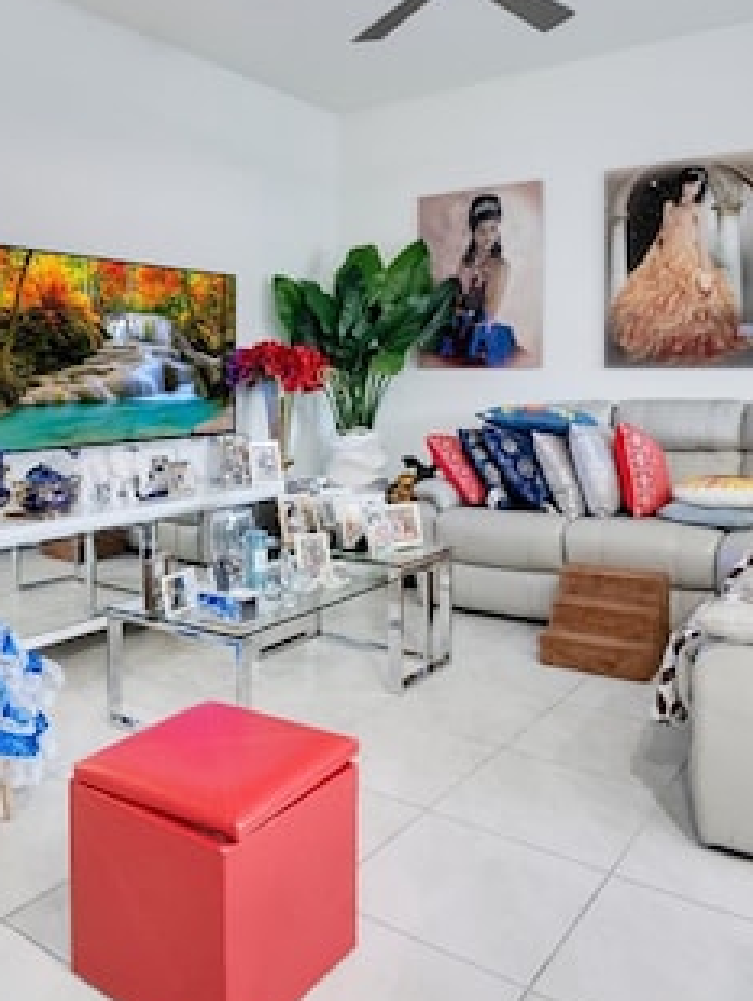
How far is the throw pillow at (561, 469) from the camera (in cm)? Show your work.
Endpoints: (547, 432), (572, 518)
Actual size ≈ 41.0 cm
Apparent size = sqrt((572 - 547)^2 + (518 - 432)^2) = 90 px
Focal length ≈ 870 px
Distance from the camera = focal length * actual size / apparent size = 870 * 41.0 / 90 = 396.3 cm
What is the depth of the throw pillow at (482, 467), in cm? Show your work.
Endpoints: (470, 427), (500, 509)
Actual size ≈ 42.0 cm
Apparent size = sqrt((500 - 470)^2 + (509 - 427)^2) = 87 px
Distance from the camera = focal length * actual size / apparent size = 870 * 42.0 / 87 = 420.0 cm
